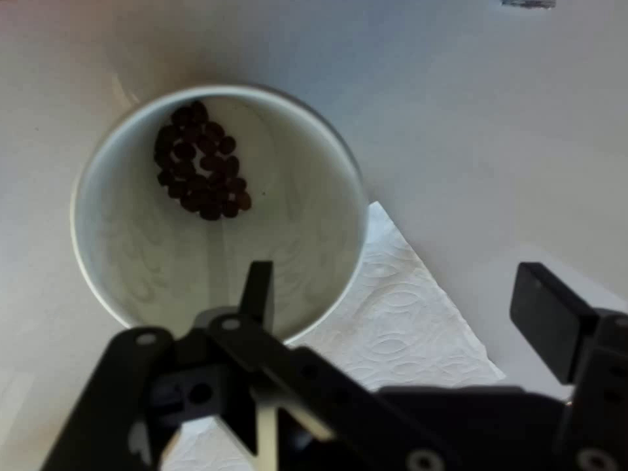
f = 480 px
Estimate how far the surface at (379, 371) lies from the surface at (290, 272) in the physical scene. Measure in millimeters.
approx. 158 millimeters
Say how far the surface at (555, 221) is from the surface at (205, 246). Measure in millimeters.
approx. 221 millimeters
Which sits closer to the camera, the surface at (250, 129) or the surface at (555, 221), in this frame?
the surface at (250, 129)
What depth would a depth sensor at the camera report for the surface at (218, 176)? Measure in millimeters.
approx. 244 millimeters
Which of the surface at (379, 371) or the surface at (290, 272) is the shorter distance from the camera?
the surface at (290, 272)
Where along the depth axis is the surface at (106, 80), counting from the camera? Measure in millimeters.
approx. 223 millimeters
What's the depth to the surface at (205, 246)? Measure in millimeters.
approx. 225 millimeters
